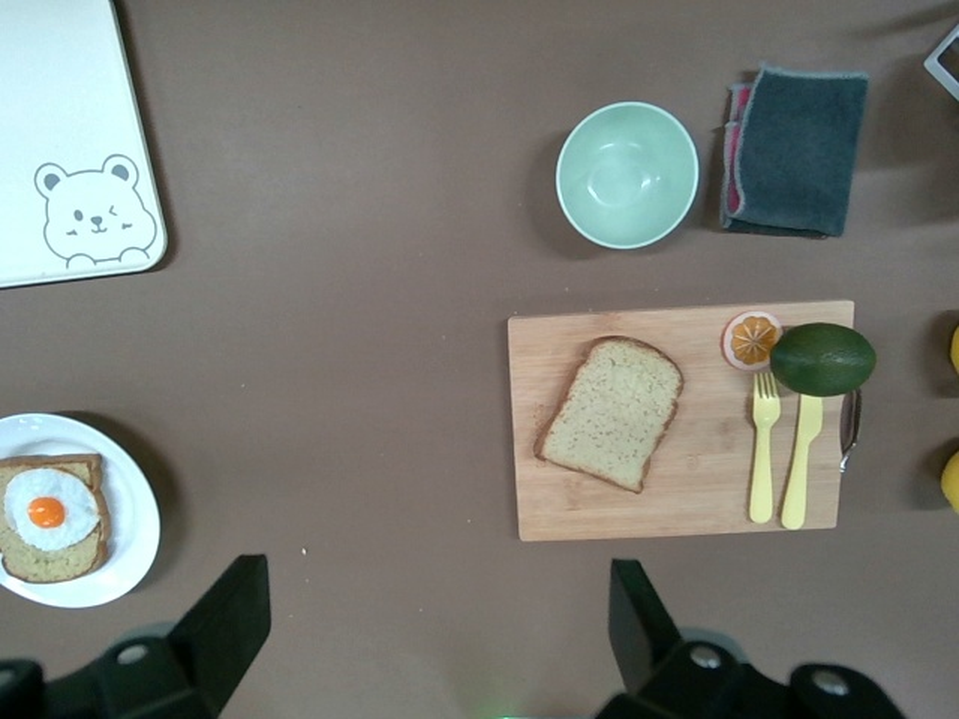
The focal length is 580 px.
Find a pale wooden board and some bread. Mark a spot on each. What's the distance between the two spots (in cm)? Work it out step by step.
Pale wooden board: at (697, 480), depth: about 58.6 cm
Bread: at (604, 433), depth: about 57.8 cm
Offset in the image plane: about 10.8 cm
Depth offset = 58.6 - 57.8 = 0.8 cm
Straight-line distance = sqrt(offset in the image plane^2 + depth offset^2) = sqrt(10.8^2 + 0.8^2) = 10.8 cm
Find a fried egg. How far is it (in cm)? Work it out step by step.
Location: (51, 508)
Opposite edges: (19, 474), (78, 540)
Span in the image = sqrt((78 - 19)^2 + (540 - 474)^2) = 89 px
True span: about 9.1 cm
Distance = focal length * true span / span in the image = 580 * 9.1 / 89 = 59.3 cm
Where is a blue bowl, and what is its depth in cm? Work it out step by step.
Location: (627, 168)
Opposite edges: (627, 102), (627, 247)
Span in the image = 247 - 102 = 145 px
True span: about 11.9 cm
Distance = focal length * true span / span in the image = 580 * 11.9 / 145 = 47.6 cm
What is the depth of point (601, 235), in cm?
51.3
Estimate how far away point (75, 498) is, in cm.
58.2
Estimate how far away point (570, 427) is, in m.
0.577
